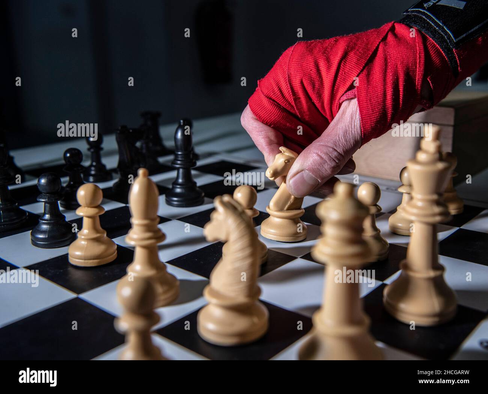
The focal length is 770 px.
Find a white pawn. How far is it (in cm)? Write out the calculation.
Pixel: (91, 231)
Edge pixels: (89, 183), (92, 266)
Apparent span = √((92 − 89)² + (266 − 183)²) = 83 px
Actual span ≈ 5.0 cm
Distance = focal length × actual span / apparent span = 770 × 5.0 / 83 = 46.4 cm
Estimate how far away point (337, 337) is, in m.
0.34
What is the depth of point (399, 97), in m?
0.46
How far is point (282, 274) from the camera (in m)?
0.45
